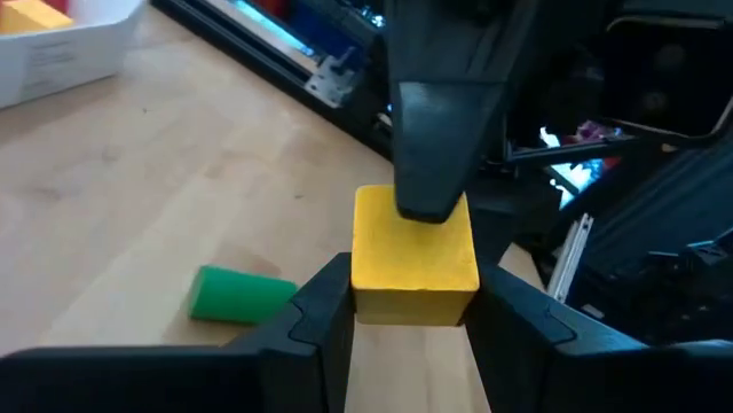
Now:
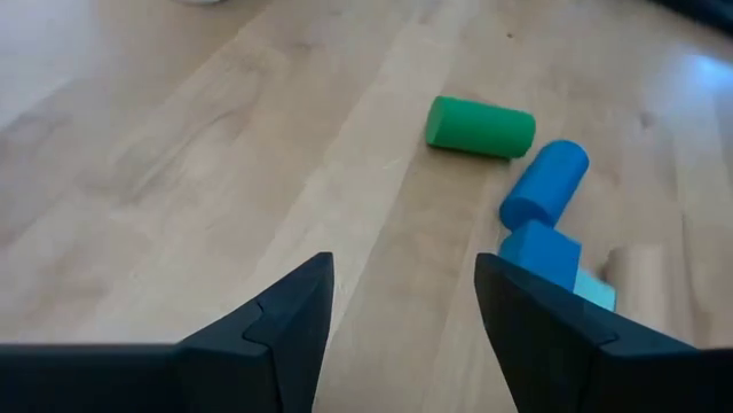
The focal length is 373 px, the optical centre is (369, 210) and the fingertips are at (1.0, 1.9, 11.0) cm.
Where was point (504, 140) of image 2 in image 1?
[265, 307]
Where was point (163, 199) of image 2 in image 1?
out of view
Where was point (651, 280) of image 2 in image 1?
out of view
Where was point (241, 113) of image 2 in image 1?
out of view
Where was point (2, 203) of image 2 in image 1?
out of view
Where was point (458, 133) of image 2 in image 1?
[219, 302]
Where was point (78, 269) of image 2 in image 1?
out of view
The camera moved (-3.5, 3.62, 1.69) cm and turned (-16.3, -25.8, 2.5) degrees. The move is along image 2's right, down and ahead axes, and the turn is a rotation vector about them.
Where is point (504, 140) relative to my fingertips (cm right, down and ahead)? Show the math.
Same point in image 1: (265, 307)
Lens distortion: small
With the camera's turn undone = (265, 307) rotated by (16.3, 25.8, -2.5) degrees = (440, 197)
Shift in x = 440 − 504 = -64 px
Pixels from centre = 440 − 369 = 71 px
Depth = (focal length × move right − pixels from centre × move ahead) / shift = (373 × (-3.5) − 71 × 1.69) / (-64) = (-1305.5 − 119.99) / (-64) = -1425.49 / (-64) = 22.3 cm
Right of the camera = (x − centre x) × depth / focal length = (504 − 369) × 22.3 / 373 = 8.1 cm
Down from the camera = (y − centre y) × depth / focal length = (140 − 210) × 22.3 / 373 = -4.2 cm
From the fingertips = (right, down, depth) − fingertips = (8.1, -4.2, 22.3) − (1.0, 1.9, 11.0) = (7.1, -6.1, 11.3) cm
Between the fingers? no
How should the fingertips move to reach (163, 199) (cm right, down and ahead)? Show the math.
Same point in image 1: out of view, so can't triangulate
Depth ≈ 17.9 cm
Right of the camera = (x − centre x) × depth / focal length = (163 − 369) × 17.9 / 373 = -9.9 cm
Down from the camera = (y − centre y) × depth / focal length = (199 − 210) × 17.9 / 373 = -0.5 cm
From the fingertips = (right, down, depth) − fingertips = (-9.9, -0.5, 17.9) − (1.0, 1.9, 11.0) = (-10.9, -2.4, 6.9) cm
Between the fingers? no
